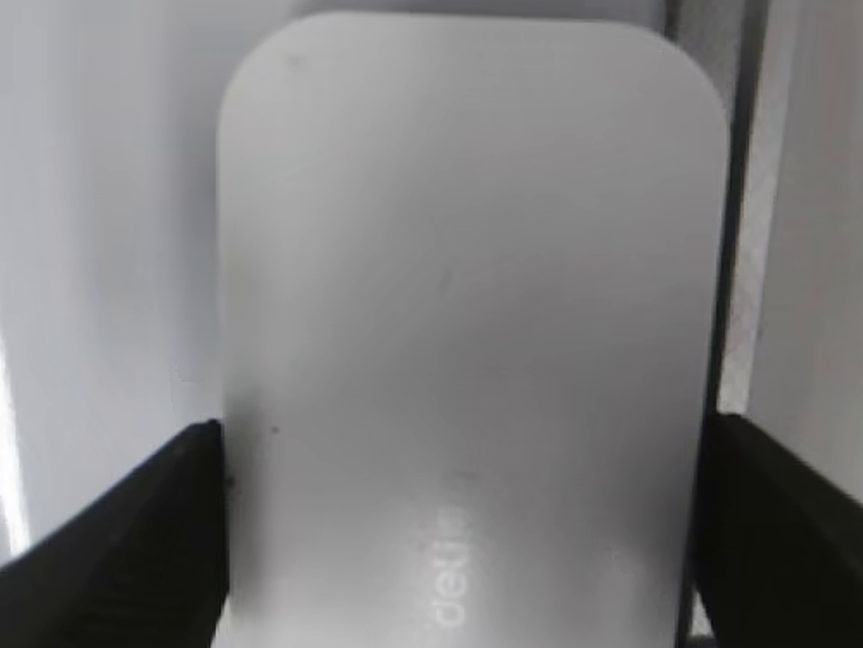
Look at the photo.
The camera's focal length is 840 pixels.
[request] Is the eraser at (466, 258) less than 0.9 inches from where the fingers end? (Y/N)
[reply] N.
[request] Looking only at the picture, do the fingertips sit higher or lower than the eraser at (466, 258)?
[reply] Lower.
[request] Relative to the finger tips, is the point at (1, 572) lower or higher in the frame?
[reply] Lower.
